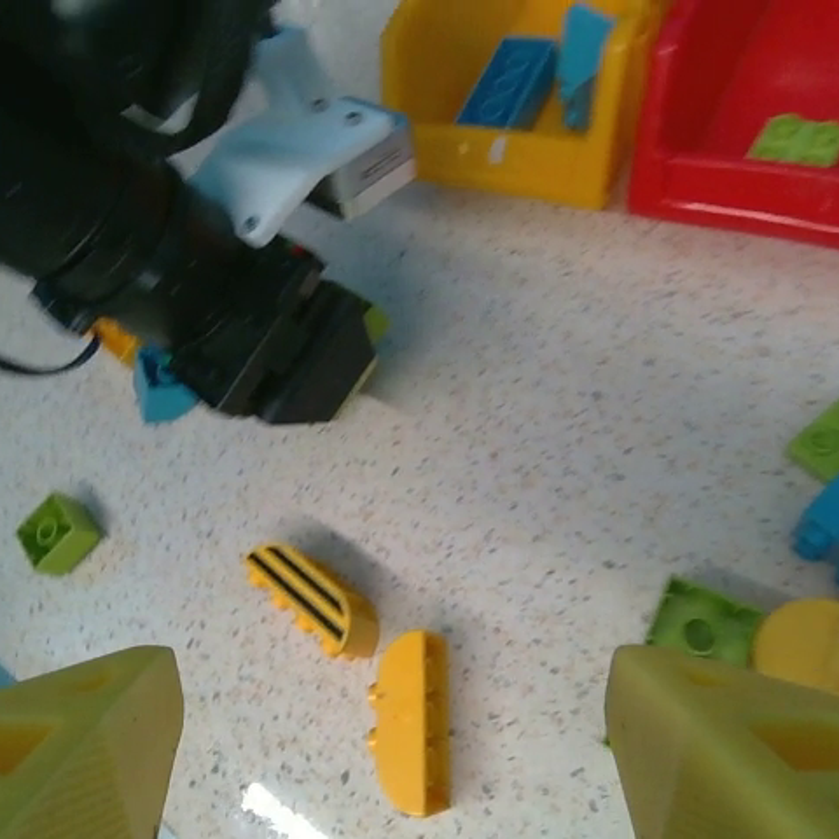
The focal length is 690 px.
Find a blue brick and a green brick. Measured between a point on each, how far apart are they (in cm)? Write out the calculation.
Blue brick: pixel (509, 95), depth ≈ 35.4 cm
Green brick: pixel (58, 533), depth ≈ 36.0 cm
Difference in the image plane ≈ 33.0 cm
Depth difference = 36.0 - 35.4 = 0.6 cm
Straight-line distance = √(difference in the image plane² + depth difference²) = √(33.0² + 0.6²) = 33.0 cm
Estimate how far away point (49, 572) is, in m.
0.36
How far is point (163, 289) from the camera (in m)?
0.22
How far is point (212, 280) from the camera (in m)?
0.23
